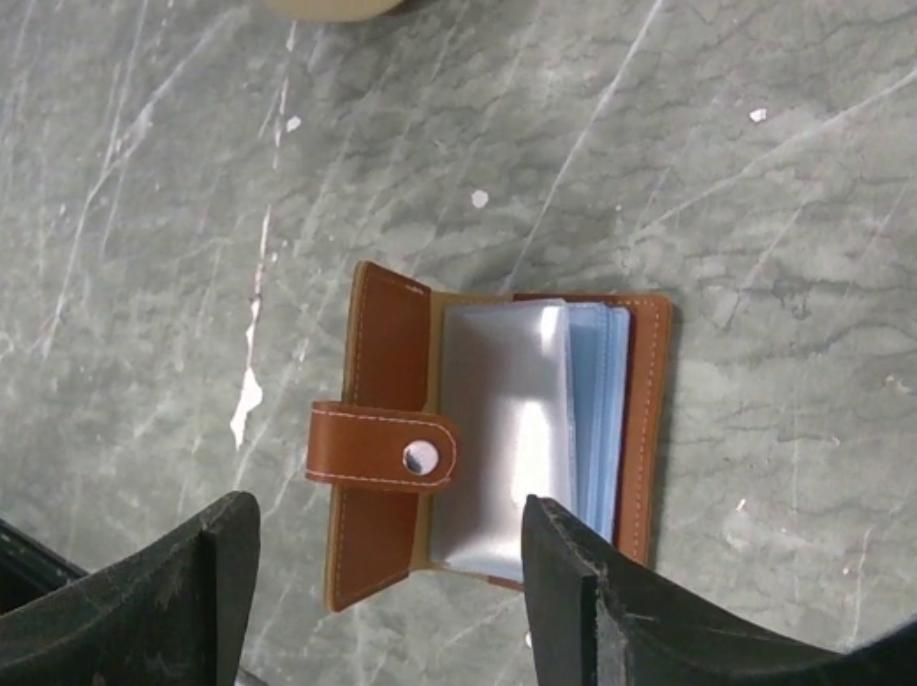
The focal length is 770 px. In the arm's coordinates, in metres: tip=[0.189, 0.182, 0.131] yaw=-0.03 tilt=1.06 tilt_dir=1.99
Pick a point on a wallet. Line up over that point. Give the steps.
Wallet: pixel (500, 403)
Spot straight below the gripper: (626, 486)
Gap right in the image ≈ -0.041 m
Gap up in the image ≈ 0.028 m
Image right, in the arm's axes = (cos(yaw), sin(yaw)) = (cos(-0.03), sin(-0.03)) = (1.000, -0.030)
Image up, in the arm's axes = (-sin(yaw), cos(yaw)) = (0.030, 1.000)
Move = gap right × image right + gap up × image up = -0.041 × (1.000, -0.030) + 0.028 × (0.030, 1.000) = (-0.040, 0.029) m
Target = tip + move = (0.189, 0.182) + (-0.040, 0.029) = (0.149, 0.211) m
Distance to move = √((-0.040)² + 0.029²) = 0.049 m
Lined up already (within 0.02 m)? 0.049 ≥ 0.02, so no
